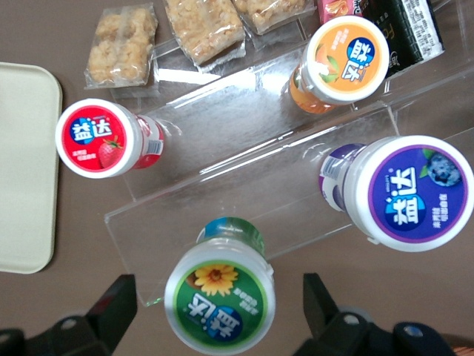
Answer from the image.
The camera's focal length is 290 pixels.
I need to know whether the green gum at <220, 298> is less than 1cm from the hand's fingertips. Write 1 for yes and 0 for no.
0
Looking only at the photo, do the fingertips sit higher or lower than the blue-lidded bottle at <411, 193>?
lower
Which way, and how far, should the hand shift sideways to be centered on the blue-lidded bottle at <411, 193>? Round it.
right by 9cm
